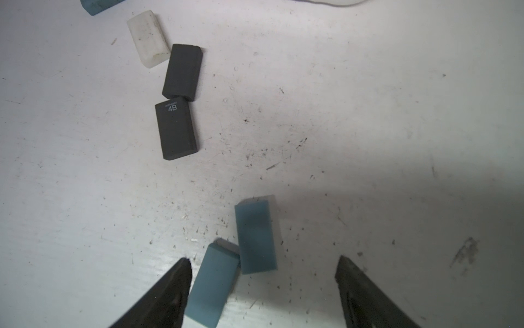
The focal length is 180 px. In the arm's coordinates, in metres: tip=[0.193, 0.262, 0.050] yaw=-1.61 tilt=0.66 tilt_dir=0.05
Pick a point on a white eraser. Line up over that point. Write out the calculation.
White eraser: pixel (148, 38)
Going straight down, the gripper lands at: (266, 249)
Offset right in the picture ≈ -0.106 m
Offset up in the picture ≈ 0.162 m
Picture right, in the arm's axes = (cos(yaw), sin(yaw)) = (cos(-1.61), sin(-1.61)) = (-0.039, -0.999)
Picture up, in the arm's axes = (-sin(yaw), cos(yaw)) = (0.999, -0.039)
Move = offset right · picture right + offset up · picture up = -0.106 · (-0.039, -0.999) + 0.162 · (0.999, -0.039) = (0.166, 0.100) m
New position = tip + move = (0.193, 0.262) + (0.166, 0.100) = (0.359, 0.362) m
Distance to move = √(0.166² + 0.100²) = 0.194 m
Lined up to begin with (within 0.02 m)? 0.194 ≥ 0.02, so no
